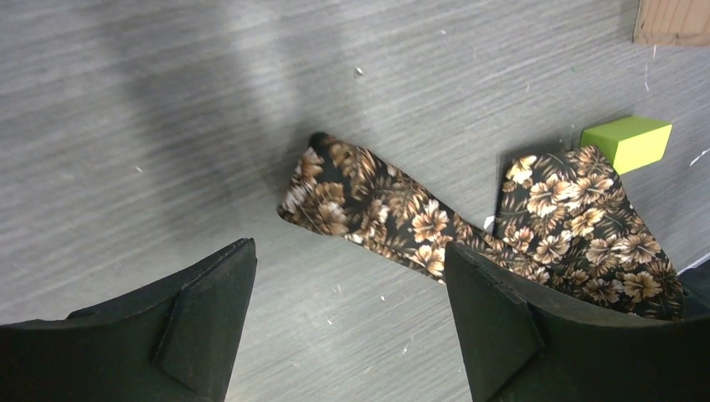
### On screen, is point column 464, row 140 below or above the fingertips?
Point column 464, row 140 appears above the fingertips in the image.

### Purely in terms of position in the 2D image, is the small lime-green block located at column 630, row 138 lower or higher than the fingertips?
The small lime-green block located at column 630, row 138 is higher in the 2D image.

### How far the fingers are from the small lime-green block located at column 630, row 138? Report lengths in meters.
The fingertips are 0.189 m from the small lime-green block located at column 630, row 138.

